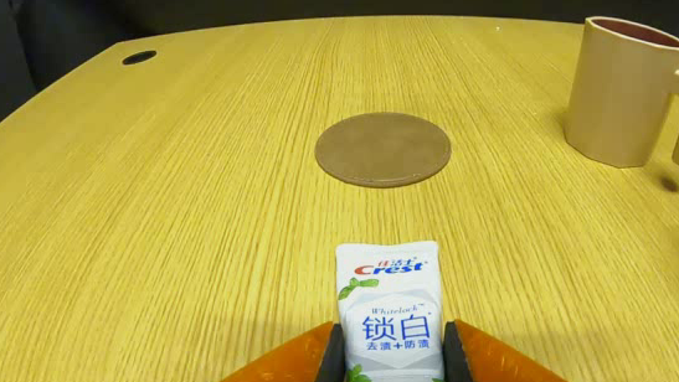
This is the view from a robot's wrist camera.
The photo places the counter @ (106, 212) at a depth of 0.22m.
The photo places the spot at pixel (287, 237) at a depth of 0.20m.
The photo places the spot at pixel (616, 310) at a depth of 0.14m.
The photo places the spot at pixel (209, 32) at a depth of 0.54m.
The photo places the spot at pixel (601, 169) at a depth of 0.22m.
